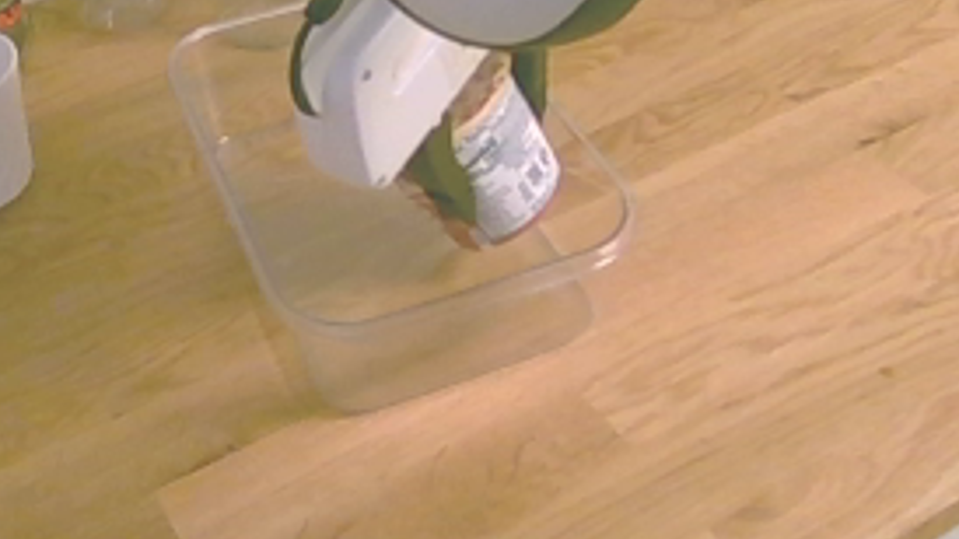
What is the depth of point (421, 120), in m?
0.589
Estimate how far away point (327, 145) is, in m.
0.567
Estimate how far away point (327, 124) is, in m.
0.557
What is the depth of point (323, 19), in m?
0.527
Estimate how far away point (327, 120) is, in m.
0.555
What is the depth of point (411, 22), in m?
0.556
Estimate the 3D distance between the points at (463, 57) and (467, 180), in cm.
8.1
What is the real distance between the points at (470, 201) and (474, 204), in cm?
0.5
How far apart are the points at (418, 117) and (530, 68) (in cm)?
11.3
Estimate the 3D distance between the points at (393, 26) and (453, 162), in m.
0.116
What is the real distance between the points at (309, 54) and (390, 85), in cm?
4.4
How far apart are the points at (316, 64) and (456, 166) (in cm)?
13.4
